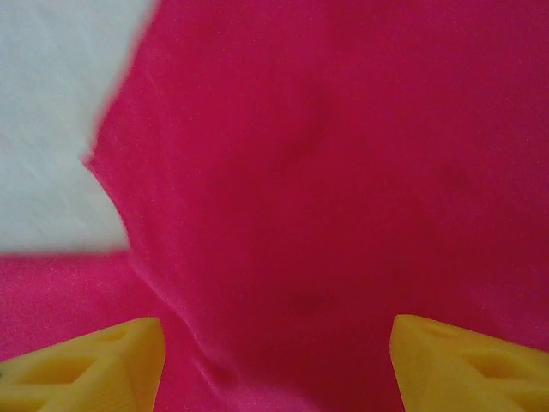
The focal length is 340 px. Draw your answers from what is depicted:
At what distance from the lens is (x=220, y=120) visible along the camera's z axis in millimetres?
140

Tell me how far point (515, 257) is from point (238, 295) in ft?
0.344

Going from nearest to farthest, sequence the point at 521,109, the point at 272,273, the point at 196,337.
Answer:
the point at 521,109
the point at 272,273
the point at 196,337

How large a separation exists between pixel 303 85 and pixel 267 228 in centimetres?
5.8

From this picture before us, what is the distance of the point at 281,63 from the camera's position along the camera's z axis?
0.124 m

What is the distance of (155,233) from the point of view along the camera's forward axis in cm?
16.5

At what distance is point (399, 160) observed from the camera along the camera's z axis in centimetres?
11.5

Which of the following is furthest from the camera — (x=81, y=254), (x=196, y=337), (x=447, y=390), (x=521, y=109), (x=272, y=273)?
(x=81, y=254)

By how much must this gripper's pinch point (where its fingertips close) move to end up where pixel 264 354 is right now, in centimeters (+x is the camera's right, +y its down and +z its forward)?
(-0.4, 3.1, 5.8)

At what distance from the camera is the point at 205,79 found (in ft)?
0.457

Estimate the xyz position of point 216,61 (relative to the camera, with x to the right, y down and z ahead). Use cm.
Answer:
(-2.2, -5.9, 13.6)

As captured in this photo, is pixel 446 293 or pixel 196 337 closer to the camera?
pixel 446 293

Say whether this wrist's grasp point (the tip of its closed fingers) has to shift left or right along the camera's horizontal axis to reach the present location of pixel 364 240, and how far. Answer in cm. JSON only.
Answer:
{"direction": "right", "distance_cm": 3.3}

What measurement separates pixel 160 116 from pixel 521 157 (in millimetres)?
138

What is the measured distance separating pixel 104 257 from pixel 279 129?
0.411 ft

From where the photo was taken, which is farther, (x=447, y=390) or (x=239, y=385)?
(x=239, y=385)

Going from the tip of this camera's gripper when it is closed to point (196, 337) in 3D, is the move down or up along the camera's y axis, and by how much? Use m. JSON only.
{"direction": "down", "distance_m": 0.029}

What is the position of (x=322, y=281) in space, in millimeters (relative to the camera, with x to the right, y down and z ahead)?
(20, 30, 134)

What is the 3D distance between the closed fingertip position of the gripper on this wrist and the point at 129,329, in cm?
3.8

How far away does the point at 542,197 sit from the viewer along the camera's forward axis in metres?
0.099

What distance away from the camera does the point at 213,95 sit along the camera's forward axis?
0.139m

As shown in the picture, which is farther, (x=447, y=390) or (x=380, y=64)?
(x=380, y=64)

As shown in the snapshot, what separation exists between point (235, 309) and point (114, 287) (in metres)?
0.081

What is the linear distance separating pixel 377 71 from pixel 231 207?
0.077 metres

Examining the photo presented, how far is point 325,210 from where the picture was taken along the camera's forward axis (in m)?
0.128

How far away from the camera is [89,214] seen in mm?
184

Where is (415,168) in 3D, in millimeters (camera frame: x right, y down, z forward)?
(49, -13, 113)
